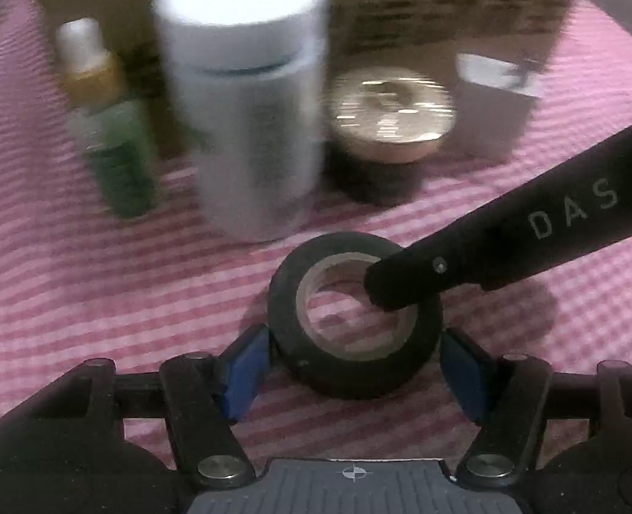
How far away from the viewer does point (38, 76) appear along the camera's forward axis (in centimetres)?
26.1

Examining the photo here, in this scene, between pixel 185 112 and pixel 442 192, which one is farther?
pixel 442 192

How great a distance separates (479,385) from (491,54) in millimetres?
216

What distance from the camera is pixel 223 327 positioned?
173 millimetres

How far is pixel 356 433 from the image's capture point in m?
0.15

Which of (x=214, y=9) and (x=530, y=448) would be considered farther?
(x=214, y=9)

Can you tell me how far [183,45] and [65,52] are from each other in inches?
2.20

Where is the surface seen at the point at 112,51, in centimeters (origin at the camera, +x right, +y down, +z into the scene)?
(-8.5, -8.2, 16.0)

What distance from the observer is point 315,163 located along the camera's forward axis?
185 millimetres

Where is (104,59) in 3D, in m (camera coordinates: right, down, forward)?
(-0.080, -0.071, 0.145)

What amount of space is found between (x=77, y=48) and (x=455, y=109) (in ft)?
0.56

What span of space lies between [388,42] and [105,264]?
17.2 centimetres

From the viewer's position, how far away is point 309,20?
0.403ft

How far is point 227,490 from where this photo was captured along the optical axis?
0.195 ft

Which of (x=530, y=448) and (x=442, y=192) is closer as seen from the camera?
(x=530, y=448)

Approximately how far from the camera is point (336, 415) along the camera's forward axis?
157 millimetres

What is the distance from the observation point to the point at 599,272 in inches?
7.45
